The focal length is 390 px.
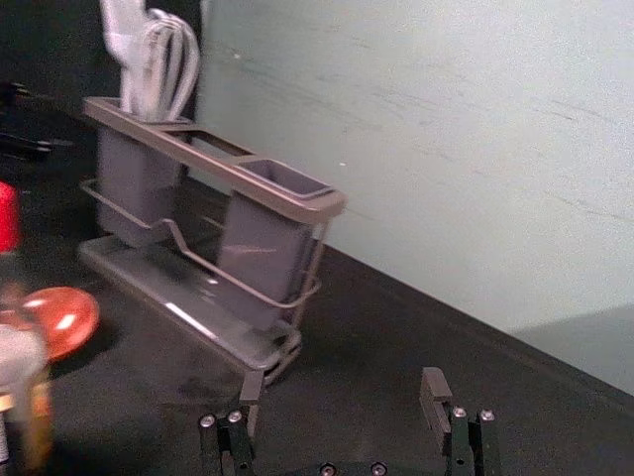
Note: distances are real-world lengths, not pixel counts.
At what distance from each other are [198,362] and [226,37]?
0.80 metres

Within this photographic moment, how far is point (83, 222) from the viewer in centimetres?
45.4

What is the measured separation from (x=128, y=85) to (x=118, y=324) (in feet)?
0.68

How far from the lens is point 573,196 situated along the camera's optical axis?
0.68 m

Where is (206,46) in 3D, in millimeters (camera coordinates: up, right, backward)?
(454, -259, -914)

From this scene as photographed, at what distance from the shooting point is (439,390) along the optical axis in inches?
5.65

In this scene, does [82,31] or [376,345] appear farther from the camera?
[82,31]

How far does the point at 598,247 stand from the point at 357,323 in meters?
0.53

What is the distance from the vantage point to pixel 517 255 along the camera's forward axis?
75.1 cm

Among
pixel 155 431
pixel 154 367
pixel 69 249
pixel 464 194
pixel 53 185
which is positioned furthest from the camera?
pixel 464 194

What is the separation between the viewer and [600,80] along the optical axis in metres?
0.62

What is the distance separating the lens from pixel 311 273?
299 mm

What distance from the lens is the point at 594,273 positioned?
2.300 ft

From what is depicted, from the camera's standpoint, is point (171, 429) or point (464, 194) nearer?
point (171, 429)

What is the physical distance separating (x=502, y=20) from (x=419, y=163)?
0.28 metres

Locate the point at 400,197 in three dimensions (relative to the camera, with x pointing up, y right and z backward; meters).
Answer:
(0.086, 0.176, -0.818)

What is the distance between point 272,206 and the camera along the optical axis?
0.26 meters

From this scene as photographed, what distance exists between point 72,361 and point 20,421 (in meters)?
0.11

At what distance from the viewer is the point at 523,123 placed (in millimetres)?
683

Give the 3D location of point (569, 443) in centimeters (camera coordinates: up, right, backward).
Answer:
(-19.5, 24.0, -36.7)

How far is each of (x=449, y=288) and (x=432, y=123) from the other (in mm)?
343

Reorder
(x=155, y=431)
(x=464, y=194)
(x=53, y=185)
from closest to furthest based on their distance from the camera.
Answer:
(x=155, y=431) → (x=53, y=185) → (x=464, y=194)

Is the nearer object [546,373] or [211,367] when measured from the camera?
[211,367]
